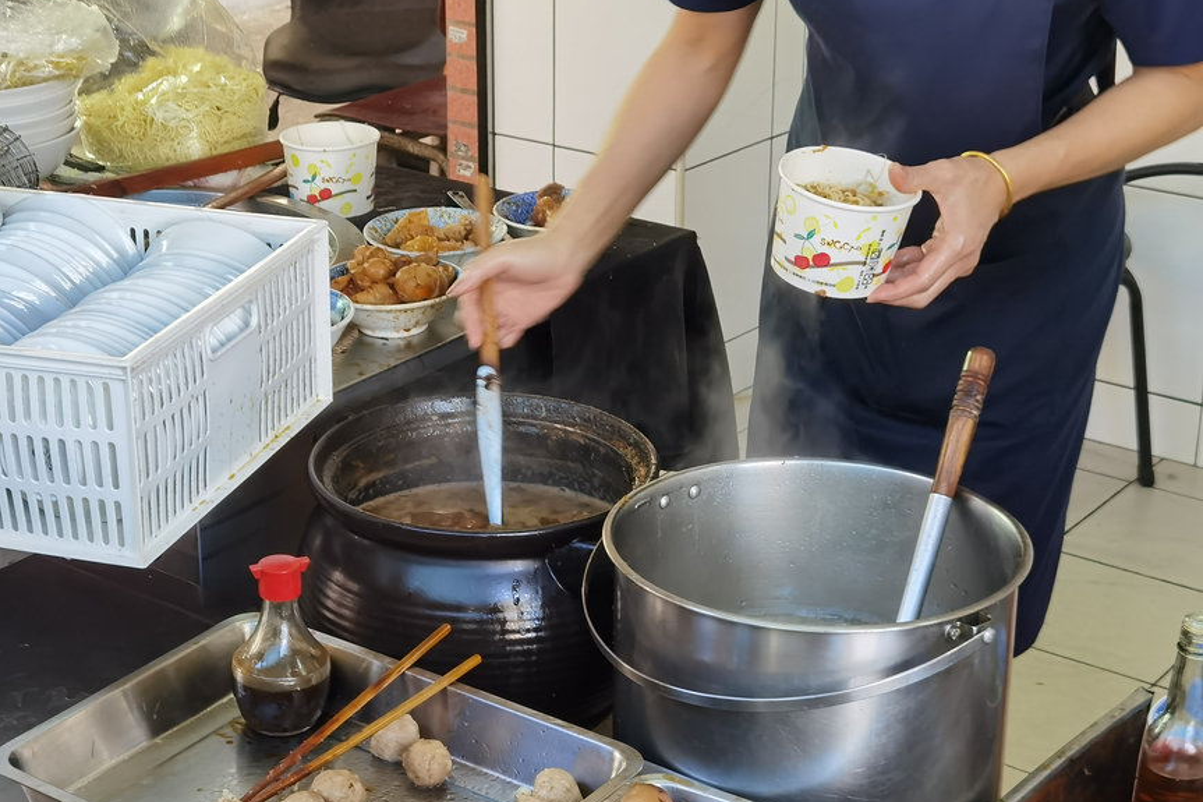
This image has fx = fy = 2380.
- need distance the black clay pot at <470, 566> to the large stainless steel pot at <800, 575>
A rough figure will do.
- 1 foot.
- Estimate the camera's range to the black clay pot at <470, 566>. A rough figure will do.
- 6 feet.
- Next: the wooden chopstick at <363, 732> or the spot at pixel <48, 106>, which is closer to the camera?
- The wooden chopstick at <363, 732>.
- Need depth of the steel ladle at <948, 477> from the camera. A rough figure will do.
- 6 feet.
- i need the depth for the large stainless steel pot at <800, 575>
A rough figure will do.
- 6 feet.
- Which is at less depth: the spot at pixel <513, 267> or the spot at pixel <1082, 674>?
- The spot at pixel <513, 267>.
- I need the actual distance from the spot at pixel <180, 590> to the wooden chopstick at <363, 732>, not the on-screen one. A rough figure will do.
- 1 foot.
